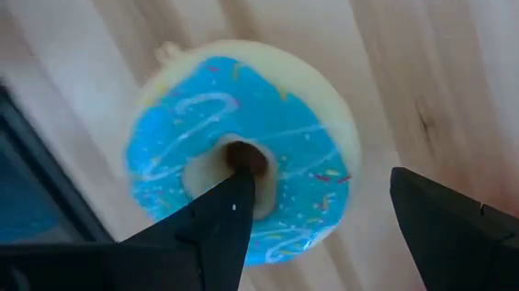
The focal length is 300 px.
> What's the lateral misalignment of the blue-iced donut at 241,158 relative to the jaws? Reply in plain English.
About 29 mm left.
